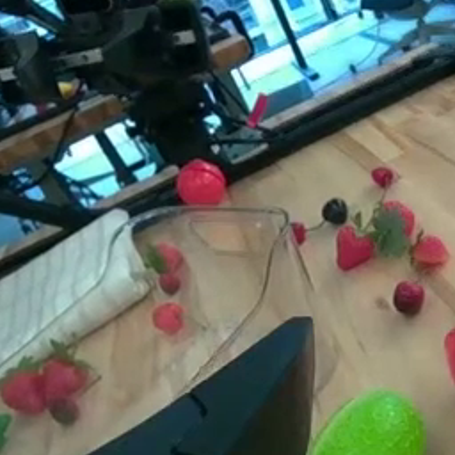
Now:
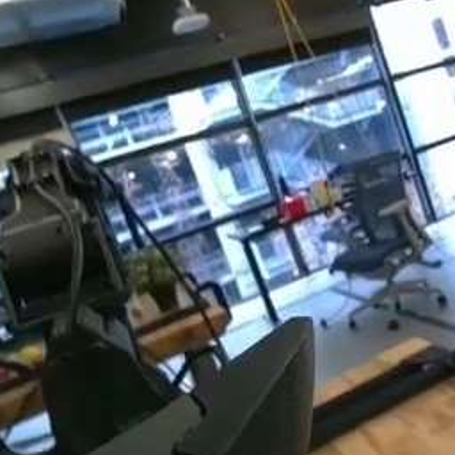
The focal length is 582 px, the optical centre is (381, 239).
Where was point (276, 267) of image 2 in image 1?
[305, 18]
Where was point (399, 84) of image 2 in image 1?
out of view
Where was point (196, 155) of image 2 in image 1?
out of view
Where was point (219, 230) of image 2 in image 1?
out of view
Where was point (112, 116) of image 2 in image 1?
out of view
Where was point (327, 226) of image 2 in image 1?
out of view
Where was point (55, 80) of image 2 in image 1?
out of view
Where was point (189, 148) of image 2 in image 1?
out of view
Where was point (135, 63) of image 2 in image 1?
out of view
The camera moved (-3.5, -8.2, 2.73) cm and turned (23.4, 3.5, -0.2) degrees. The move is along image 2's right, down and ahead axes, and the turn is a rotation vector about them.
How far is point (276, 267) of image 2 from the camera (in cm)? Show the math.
Match in image 1: (305, 18)
Lens distortion: small
Without the rotation = (305, 18) rotated by (-23.4, -3.5, 0.2) degrees = (274, 264)
Shift in y = 264 − 267 = -3 px, too small to triangulate
Depth ≈ 477.1 cm
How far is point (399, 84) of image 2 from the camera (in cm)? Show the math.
Match in image 1: out of view, so can't triangulate
Depth ≈ 505.0 cm
